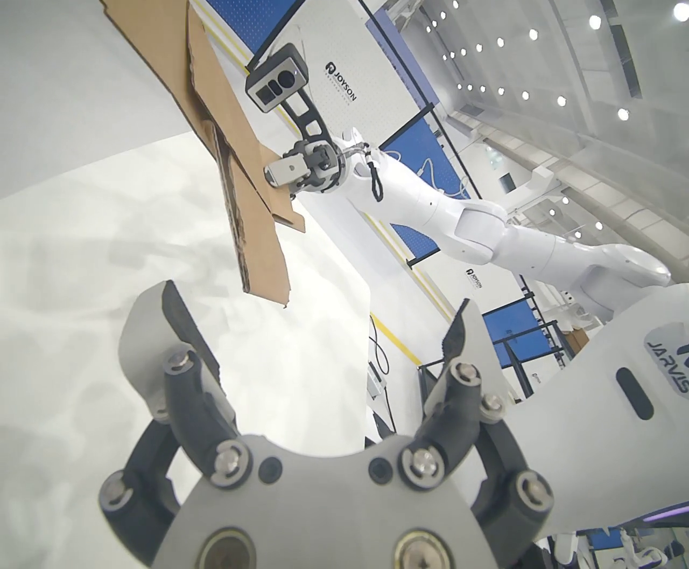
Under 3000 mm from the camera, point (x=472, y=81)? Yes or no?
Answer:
No.
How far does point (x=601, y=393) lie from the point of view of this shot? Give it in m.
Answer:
It's roughly 0.321 m from the lens.
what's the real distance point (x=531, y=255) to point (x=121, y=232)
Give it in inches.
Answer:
Roughly 25.3 in in a straight line.
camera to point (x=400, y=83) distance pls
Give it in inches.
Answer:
Close to 90.8 in.
